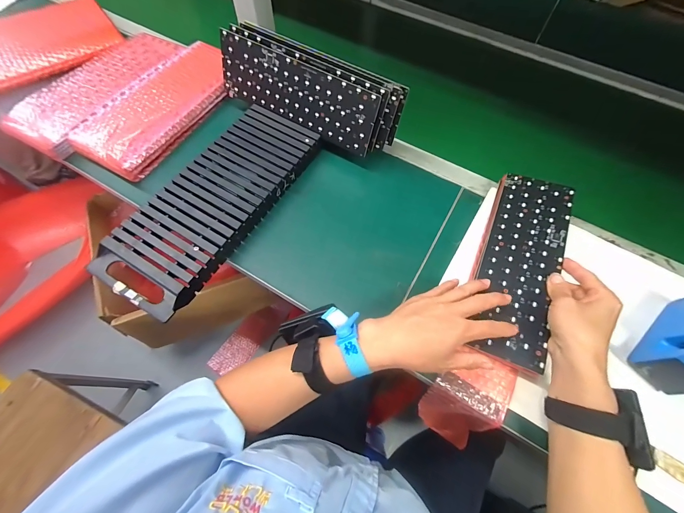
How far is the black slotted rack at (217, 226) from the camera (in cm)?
42.5
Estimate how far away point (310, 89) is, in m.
0.456
